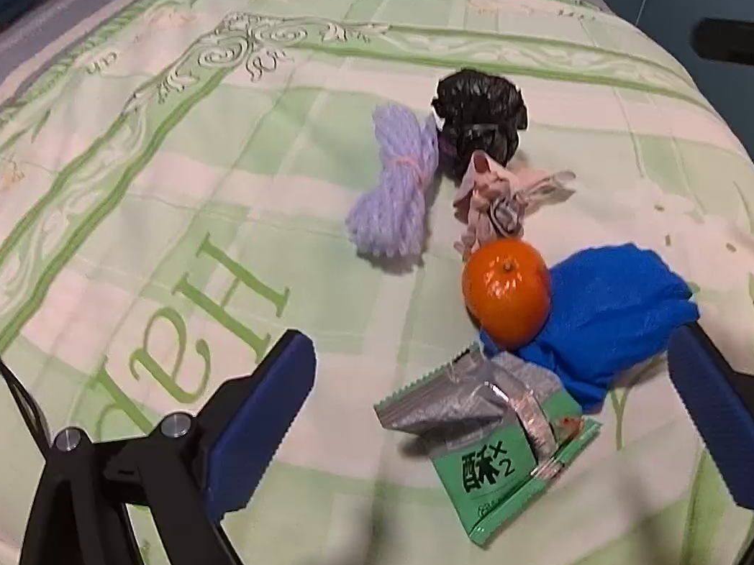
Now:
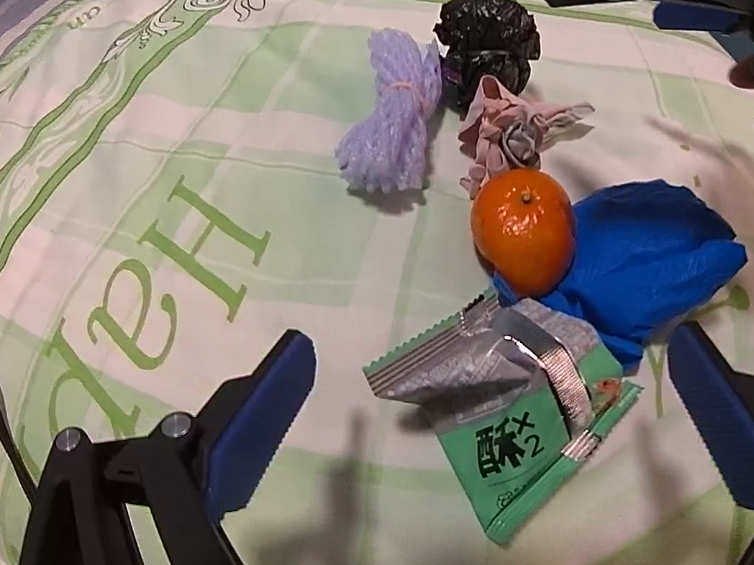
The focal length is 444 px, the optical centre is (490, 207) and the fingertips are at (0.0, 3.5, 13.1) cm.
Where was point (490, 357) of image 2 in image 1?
[473, 398]
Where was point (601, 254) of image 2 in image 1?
[572, 310]
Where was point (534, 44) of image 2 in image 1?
[522, 117]
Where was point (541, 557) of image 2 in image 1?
[516, 558]
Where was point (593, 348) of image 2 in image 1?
[556, 393]
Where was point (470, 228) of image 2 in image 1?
[461, 289]
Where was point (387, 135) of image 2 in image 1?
[391, 208]
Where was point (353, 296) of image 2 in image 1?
[363, 346]
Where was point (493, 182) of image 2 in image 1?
[481, 250]
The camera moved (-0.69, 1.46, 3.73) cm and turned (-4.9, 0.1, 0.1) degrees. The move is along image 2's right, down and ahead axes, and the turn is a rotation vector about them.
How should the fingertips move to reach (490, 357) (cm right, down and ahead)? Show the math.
Same point in image 1: (473, 398)
Lens distortion: too large to triangulate
Depth ≈ 12.6 cm
Right of the camera = (x - centre x) × depth / focal length = (490 - 490) × 12.6 / 444 = 0.0 cm
Down from the camera = (y - centre y) × depth / focal length = (357 - 207) × 12.6 / 444 = 4.3 cm
From the fingertips = (right, down, depth) - fingertips = (0.0, 4.3, 12.6) - (0.0, 3.5, 13.1) = (0.0, 0.8, -0.5) cm
Is that point where the fingertips would close? yes
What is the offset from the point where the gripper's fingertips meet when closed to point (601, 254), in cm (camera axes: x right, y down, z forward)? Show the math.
Same point in image 1: (572, 310)
Lens distortion: small
Corrected for the turn = (572, 310) rotated by (4.9, -0.1, -0.1) degrees = (570, 271)
Shift in x = 570 - 601 = -31 px
Pixels from centre = 570 - 490 = 80 px
Depth = (focal length × move right - pixels from centre × move ahead) / shift = (444 × (-0.69) - 80 × 3.73) / (-31) = (-306.36 - 298.4) / (-31) = -604.76 / (-31) = 19.5 cm
Right of the camera = (x - centre x) × depth / focal length = (601 - 490) × 19.5 / 444 = 4.9 cm
Down from the camera = (y - centre y) × depth / focal length = (254 - 207) × 19.5 / 444 = 2.1 cm
From the fingertips = (right, down, depth) - fingertips = (4.9, 2.1, 19.5) - (0.0, 3.5, 13.1) = (4.9, -1.4, 6.4) cm
Is that point where the fingertips would close? no
